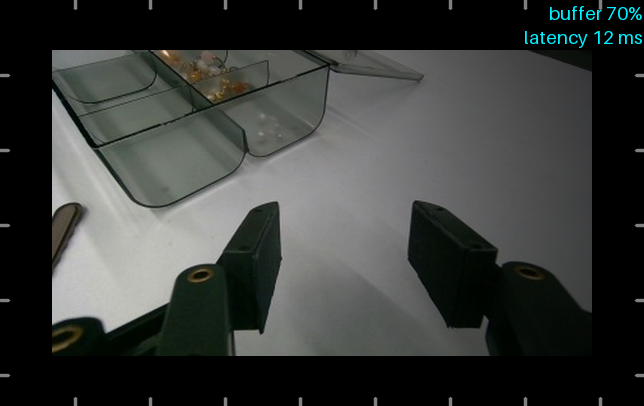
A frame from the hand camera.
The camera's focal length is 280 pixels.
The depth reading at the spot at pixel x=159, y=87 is 20.6 centimeters.
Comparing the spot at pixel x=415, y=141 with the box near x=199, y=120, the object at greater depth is the spot at pixel x=415, y=141.
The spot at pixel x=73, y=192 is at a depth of 14.3 centimeters.
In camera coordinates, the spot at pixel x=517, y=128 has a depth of 21.2 centimeters.
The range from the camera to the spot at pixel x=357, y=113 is 20.9 centimeters.
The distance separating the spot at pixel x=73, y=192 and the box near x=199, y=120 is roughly 8.4 centimeters.
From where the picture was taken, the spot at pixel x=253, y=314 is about 6.8 centimeters away.
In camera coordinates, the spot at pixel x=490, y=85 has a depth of 25.7 centimeters.
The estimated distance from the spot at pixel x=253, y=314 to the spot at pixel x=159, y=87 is 20.7 centimeters.
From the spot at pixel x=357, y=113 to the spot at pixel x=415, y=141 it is 4.9 centimeters.
